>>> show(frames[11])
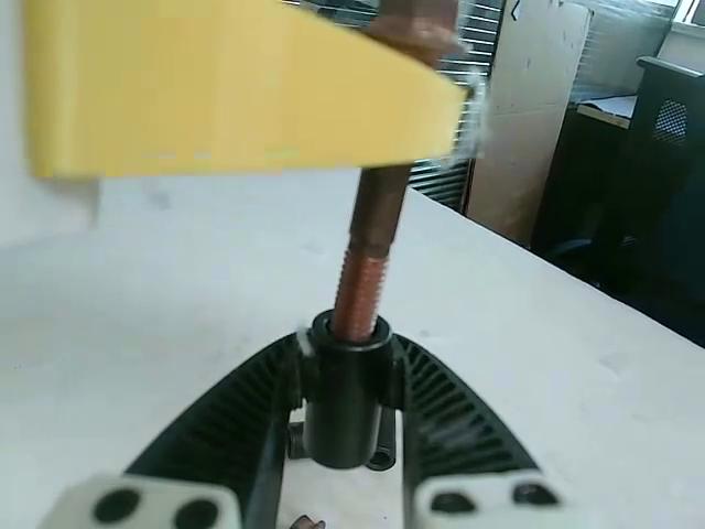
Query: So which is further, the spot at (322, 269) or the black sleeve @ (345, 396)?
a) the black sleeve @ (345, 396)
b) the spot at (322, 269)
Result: b
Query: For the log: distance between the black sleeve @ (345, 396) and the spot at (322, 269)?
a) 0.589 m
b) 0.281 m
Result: b
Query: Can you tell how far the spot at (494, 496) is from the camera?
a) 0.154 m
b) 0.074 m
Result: b
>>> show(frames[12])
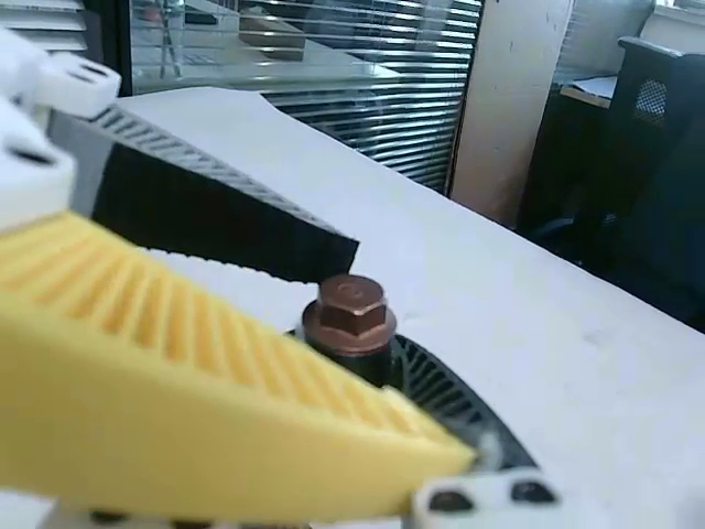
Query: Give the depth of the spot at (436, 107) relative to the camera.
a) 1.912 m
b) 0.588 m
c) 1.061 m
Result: c
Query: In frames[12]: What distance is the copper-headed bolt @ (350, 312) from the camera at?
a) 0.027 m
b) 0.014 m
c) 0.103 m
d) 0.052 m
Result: c
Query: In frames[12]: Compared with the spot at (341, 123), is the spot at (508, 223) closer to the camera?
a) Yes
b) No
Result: b
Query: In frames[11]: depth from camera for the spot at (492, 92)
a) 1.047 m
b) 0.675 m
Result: a
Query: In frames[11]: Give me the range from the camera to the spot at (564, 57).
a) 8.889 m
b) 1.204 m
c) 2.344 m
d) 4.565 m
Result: b
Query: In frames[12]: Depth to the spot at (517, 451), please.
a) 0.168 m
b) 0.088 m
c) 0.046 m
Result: b
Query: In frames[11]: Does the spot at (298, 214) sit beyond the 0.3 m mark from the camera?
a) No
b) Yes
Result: b
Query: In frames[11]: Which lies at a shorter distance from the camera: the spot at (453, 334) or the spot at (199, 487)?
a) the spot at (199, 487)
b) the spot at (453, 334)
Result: a
